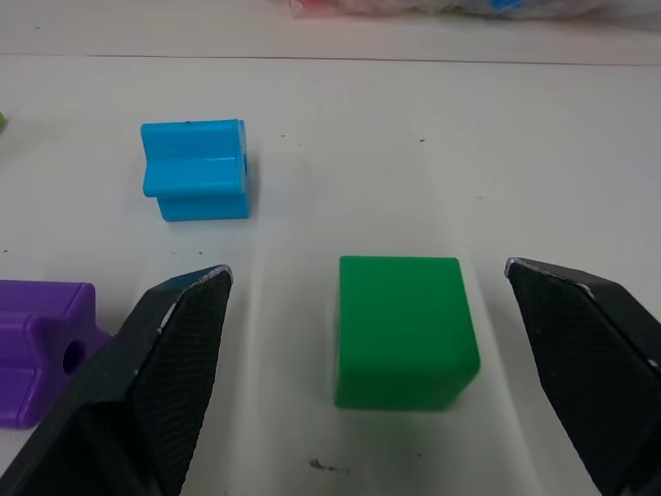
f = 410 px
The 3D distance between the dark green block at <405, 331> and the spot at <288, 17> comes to 24 centimetres.
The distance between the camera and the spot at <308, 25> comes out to 25 centimetres.
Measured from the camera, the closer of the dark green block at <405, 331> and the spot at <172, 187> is the dark green block at <405, 331>.
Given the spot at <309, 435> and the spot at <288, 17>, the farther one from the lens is the spot at <288, 17>.
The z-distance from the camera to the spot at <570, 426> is 8 centimetres.
